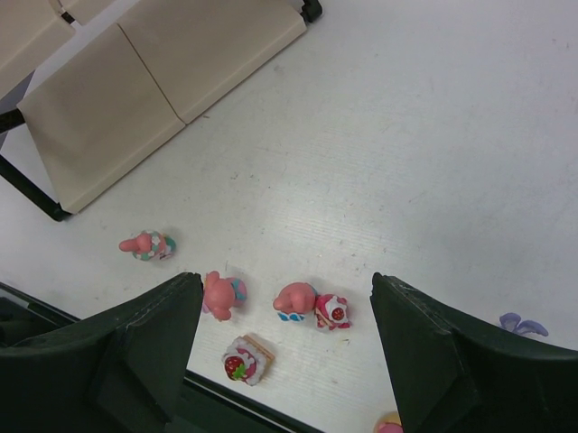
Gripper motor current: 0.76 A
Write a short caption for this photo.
A gripper above small colourful figurines on a pale table.
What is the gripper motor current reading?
0.76 A
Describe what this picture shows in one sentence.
Two black gripper fingers hover over a pale tabletop scattered with small colourful figurines, with a beige panelled object with black parts in the upper left corner.
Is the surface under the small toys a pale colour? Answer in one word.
Yes
What distance separates the surface at (473, 147) from the camera? A rough figure will do.
Looks like 427 mm.
Camera distance of the strawberry cake near (242, 360)? A rough figure will do.
Its depth is about 387 mm.
At what distance from the camera does the surface at (258, 329) appear? A rough figure will do.
That's 448 mm.
